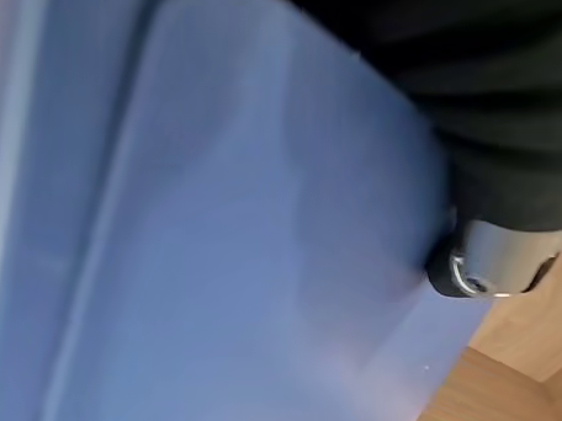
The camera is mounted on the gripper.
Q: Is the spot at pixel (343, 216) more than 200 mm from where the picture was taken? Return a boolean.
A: false
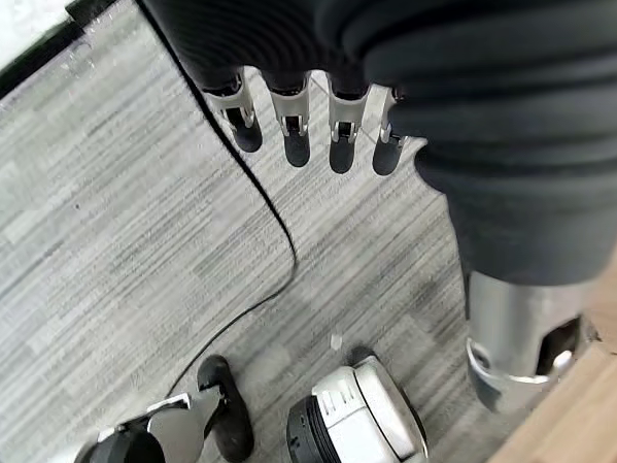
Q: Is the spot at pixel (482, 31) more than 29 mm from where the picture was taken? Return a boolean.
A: true
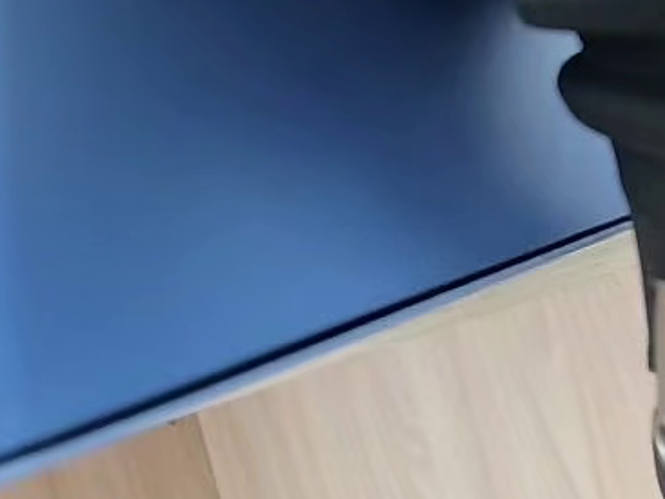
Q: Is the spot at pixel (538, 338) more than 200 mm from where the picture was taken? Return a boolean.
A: true
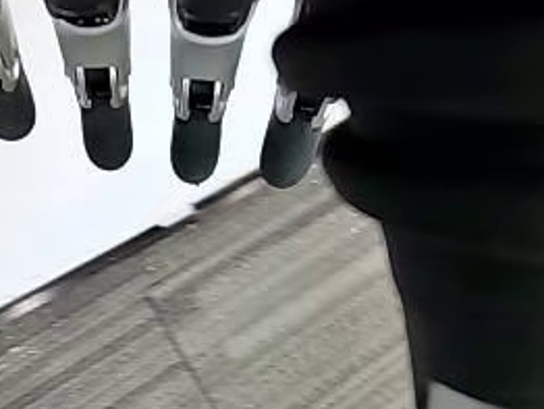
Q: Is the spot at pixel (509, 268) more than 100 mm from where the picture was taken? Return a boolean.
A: false
